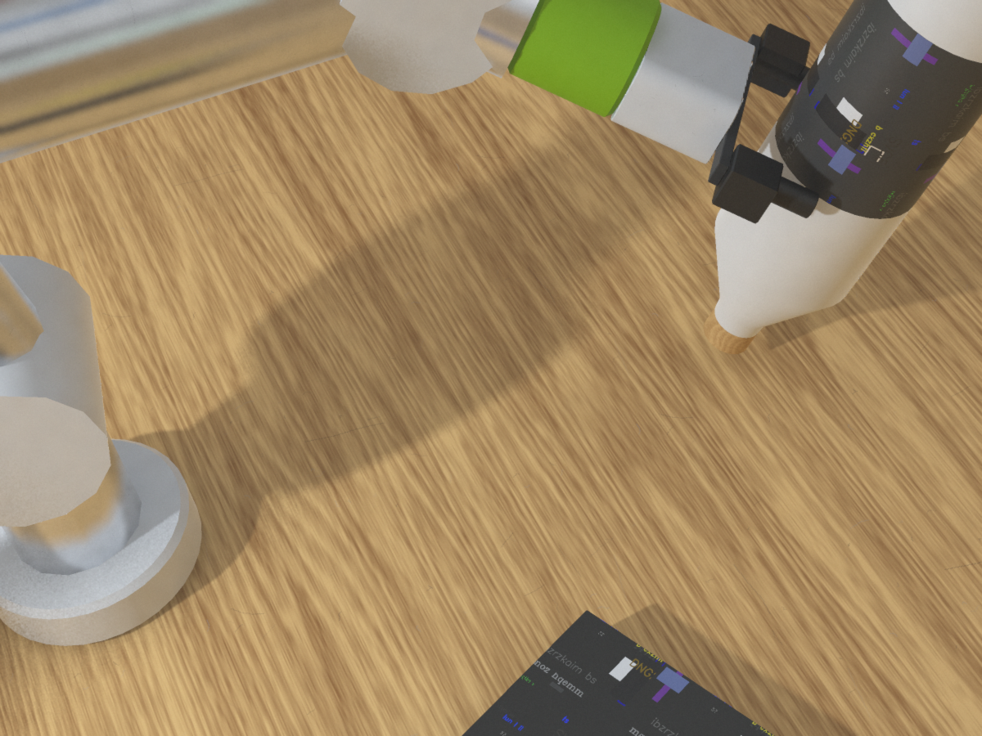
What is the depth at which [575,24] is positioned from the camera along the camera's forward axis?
1004mm

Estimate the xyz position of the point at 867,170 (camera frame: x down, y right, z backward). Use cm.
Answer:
(-10.3, 19.6, -100.1)

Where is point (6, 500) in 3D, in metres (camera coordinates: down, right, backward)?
(0.070, -0.258, -1.022)

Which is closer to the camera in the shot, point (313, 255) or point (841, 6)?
point (313, 255)

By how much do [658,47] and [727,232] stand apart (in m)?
0.122

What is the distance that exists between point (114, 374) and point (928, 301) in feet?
1.712

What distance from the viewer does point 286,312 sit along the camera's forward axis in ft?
4.154

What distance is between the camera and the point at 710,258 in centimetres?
123.5

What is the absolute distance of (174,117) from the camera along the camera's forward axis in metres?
1.424

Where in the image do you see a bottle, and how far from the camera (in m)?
(853, 157), 0.999 m

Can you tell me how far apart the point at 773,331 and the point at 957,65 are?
0.276 meters

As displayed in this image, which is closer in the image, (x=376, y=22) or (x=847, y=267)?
(x=376, y=22)

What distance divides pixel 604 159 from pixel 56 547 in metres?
0.467

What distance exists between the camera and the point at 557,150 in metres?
1.330

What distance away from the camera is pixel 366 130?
137.8cm

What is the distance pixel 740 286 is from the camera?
3.574 ft

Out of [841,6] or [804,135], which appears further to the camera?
[841,6]

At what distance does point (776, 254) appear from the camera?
41.64 inches
